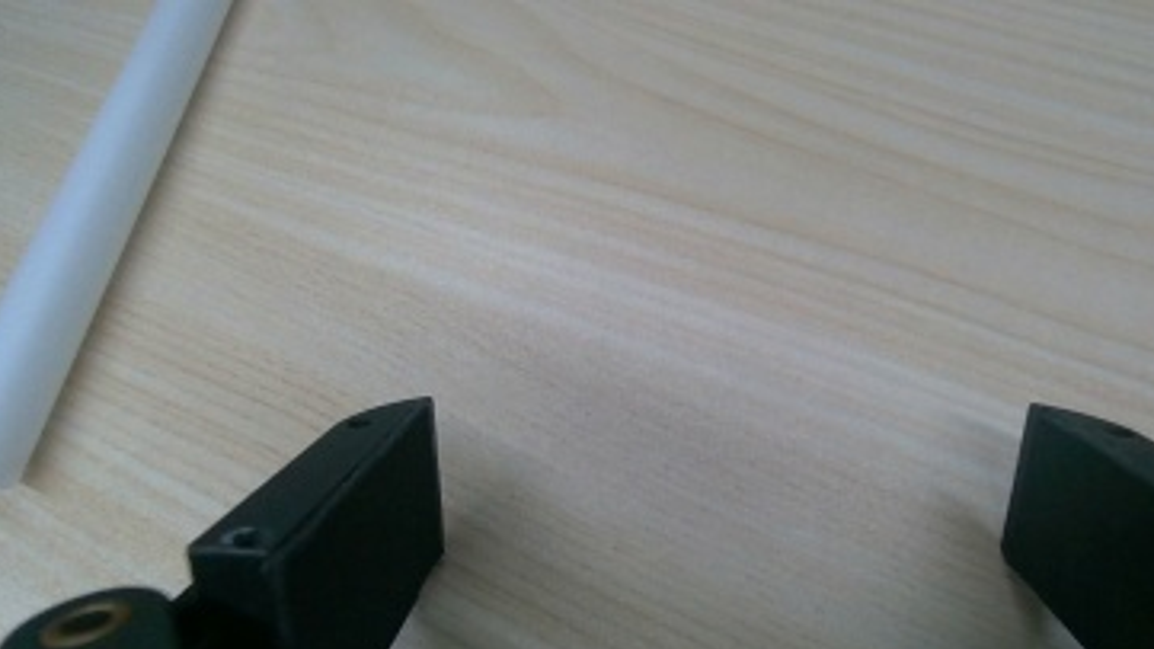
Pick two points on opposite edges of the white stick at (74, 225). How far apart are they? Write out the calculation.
Physical size ~ 1.3 cm
Edges: (48, 214), (118, 245)
Apparent size = sqrt((118 - 48)**2 + (245 - 214)**2) = 77 px
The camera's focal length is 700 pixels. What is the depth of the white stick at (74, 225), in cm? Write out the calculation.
Distance = focal length * physical size / apparent size = 700 * 1.3 / 77 = 11.8 cm
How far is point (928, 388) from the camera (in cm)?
11.5
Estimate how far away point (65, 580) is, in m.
0.098
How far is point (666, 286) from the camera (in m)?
0.124
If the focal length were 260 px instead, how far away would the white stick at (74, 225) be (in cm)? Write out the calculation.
Distance = focal length * physical size / apparent size = 260 * 1.3 / 77 = 4.4 cm
